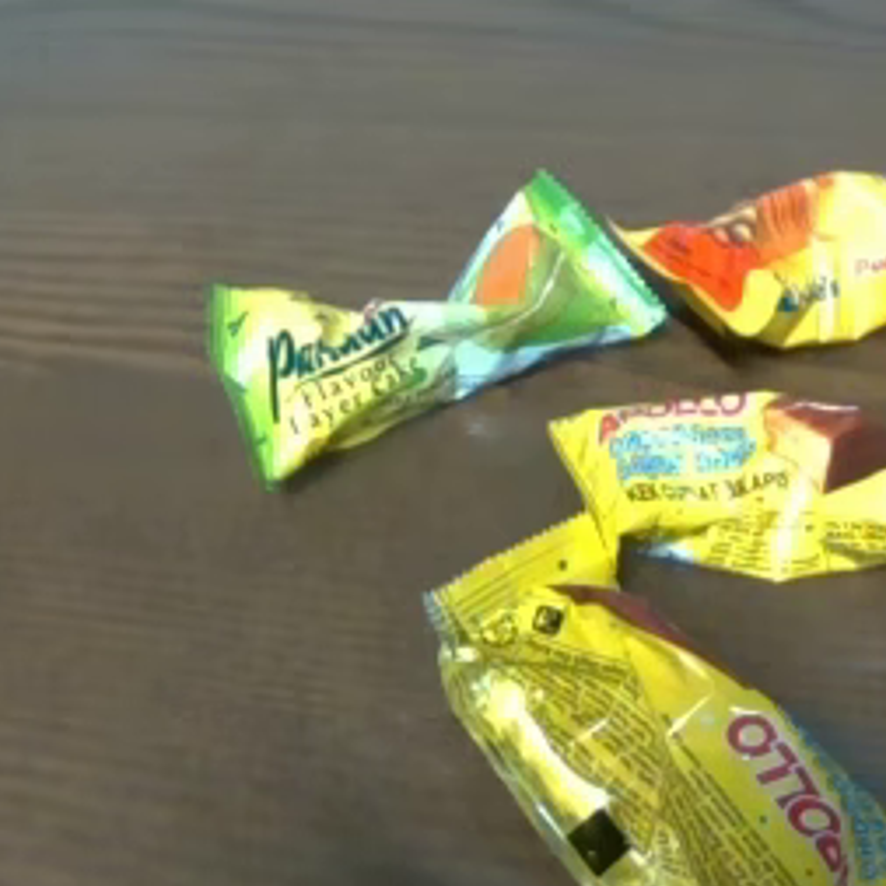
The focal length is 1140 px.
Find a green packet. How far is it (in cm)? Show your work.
Pixel: (330, 369)
Edge pixels: (229, 392), (609, 238)
Span in pixels = sqrt((609 - 229)**2 + (392 - 238)**2) = 410 px
Actual span ~ 11.3 cm
Distance from the camera = focal length * actual span / span in pixels = 1140 * 11.3 / 410 = 31.4 cm
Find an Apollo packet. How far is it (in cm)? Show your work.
Pixel: (838, 253)
Edge pixels: (830, 177), (871, 329)
Span in pixels = sqrt((871 - 830)**2 + (329 - 177)**2) = 157 px
Actual span ~ 4.4 cm
Distance from the camera = focal length * actual span / span in pixels = 1140 * 4.4 / 157 = 31.9 cm
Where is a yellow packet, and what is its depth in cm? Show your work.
Pixel: (744, 859)
Edge pixels: (572, 874), (751, 692)
Span in pixels = sqrt((751 - 572)**2 + (874 - 692)**2) = 255 px
Actual span ~ 4.9 cm
Distance from the camera = focal length * actual span / span in pixels = 1140 * 4.9 / 255 = 21.9 cm
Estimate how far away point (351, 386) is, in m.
0.295
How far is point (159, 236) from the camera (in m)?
0.386
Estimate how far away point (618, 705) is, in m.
0.218
